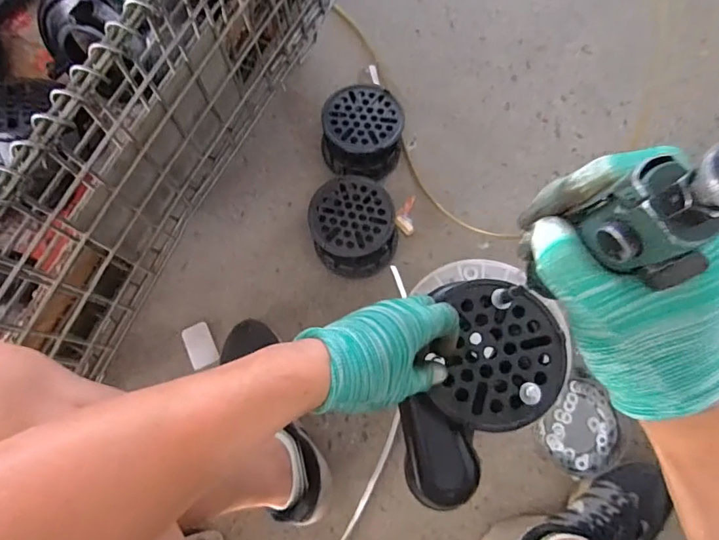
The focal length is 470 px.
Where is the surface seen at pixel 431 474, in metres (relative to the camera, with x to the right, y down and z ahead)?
(0.070, 0.198, 0.454)

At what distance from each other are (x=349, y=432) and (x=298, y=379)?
1.428 feet

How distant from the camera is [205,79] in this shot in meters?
0.508

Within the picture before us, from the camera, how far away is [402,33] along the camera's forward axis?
85.6 centimetres

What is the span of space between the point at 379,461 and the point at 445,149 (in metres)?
0.521

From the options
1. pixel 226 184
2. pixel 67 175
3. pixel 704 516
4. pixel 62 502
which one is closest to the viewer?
pixel 62 502

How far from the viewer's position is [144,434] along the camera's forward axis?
9.59 inches

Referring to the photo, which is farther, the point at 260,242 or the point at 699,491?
the point at 260,242

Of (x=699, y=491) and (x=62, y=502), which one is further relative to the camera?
(x=699, y=491)

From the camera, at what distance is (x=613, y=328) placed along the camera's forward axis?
22.9cm

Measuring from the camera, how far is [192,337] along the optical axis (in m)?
0.725

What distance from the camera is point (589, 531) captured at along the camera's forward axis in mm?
583

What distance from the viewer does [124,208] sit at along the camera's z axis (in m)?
0.482

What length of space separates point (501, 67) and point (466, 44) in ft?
0.256

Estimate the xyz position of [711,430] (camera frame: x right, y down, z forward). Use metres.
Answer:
(0.172, 0.078, 0.229)

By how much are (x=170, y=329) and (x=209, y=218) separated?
191mm

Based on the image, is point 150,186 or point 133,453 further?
point 150,186

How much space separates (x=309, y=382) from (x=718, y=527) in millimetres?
227

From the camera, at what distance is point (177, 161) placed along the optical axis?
0.529 metres

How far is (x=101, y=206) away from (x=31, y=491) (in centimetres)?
30.6

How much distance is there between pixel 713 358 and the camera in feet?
0.752

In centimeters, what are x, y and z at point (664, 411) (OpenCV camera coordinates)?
(15.4, 7.1, 23.7)

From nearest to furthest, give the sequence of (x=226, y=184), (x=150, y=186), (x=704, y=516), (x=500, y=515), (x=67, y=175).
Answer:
(x=704, y=516) → (x=67, y=175) → (x=150, y=186) → (x=500, y=515) → (x=226, y=184)
